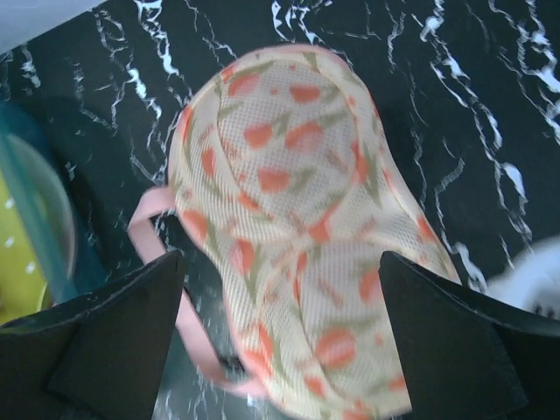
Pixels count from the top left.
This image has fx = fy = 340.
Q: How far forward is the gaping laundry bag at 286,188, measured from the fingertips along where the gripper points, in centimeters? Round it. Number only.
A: 9
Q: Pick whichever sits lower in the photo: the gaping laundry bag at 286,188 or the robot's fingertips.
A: the robot's fingertips
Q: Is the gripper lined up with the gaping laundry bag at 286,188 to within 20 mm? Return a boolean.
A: false
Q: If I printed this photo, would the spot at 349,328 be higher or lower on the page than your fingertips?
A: lower
